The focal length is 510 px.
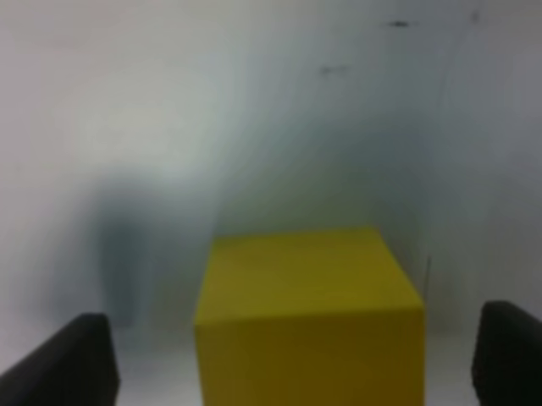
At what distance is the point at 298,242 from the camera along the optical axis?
4.45 inches

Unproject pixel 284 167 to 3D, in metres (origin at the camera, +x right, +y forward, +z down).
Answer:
(0.003, 0.110, -0.008)

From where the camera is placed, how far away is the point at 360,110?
10.8cm

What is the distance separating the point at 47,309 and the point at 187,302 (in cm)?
3.1

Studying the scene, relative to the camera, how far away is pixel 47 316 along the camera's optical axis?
0.117 meters

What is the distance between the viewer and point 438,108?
108 mm

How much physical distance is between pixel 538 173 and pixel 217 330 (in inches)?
3.08

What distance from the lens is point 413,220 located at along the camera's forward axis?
0.114 metres

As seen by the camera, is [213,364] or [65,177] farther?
[65,177]

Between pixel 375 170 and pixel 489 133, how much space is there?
0.025 m

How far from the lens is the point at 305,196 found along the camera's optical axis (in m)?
0.112

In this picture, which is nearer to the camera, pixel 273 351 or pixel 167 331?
pixel 273 351

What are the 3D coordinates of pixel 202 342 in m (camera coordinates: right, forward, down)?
(-0.011, 0.084, 0.022)

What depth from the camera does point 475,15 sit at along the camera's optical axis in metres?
0.104

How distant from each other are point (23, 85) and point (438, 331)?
0.348 ft

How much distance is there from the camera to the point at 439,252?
116 mm

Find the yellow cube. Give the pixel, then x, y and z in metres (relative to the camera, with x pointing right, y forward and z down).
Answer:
(310, 312), at (0.007, 0.084, 0.018)
